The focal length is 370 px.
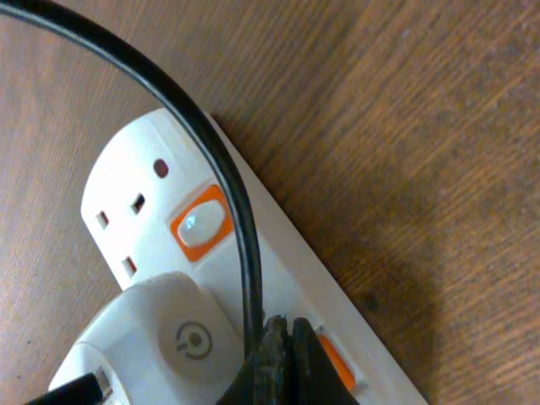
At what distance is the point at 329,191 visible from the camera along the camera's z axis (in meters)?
0.116

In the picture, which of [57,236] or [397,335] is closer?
[397,335]

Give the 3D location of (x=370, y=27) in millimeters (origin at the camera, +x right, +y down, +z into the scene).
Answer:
(29, -50, 102)

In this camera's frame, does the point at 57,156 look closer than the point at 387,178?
No

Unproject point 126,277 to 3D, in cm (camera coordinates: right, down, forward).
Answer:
(-5.3, 2.8, 14.0)

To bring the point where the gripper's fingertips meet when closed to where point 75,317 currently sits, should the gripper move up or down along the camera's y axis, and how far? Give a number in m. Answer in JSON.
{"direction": "down", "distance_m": 0.036}

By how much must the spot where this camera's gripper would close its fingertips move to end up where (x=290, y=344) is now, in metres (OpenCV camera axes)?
(-0.001, -0.003, -0.013)

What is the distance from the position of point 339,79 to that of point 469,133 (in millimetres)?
41

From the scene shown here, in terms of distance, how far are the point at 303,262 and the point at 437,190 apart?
4.3 centimetres

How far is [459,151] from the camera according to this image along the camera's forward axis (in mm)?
92

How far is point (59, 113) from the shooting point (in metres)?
0.214

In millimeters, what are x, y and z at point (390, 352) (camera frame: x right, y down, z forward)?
(37, 46, 109)

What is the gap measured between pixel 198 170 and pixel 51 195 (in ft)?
0.525

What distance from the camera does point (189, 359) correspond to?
86mm

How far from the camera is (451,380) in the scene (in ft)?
0.325

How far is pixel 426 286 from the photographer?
0.101m

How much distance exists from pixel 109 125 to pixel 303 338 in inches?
6.01

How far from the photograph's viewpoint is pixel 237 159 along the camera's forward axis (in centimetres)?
12.9

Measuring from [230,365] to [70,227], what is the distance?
170 mm

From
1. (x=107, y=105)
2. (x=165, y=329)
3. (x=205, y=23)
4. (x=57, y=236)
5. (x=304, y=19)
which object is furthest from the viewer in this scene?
(x=57, y=236)

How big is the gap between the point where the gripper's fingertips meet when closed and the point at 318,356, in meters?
0.025

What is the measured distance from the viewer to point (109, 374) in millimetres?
84

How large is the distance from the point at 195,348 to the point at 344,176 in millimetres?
64

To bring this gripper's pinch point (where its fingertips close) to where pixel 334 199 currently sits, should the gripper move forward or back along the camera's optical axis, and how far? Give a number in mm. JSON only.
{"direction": "forward", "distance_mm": 20}

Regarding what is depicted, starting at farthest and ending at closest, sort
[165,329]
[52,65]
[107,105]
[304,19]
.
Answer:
1. [52,65]
2. [107,105]
3. [304,19]
4. [165,329]

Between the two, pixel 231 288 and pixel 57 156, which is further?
pixel 57 156

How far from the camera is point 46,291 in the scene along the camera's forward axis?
0.250 metres
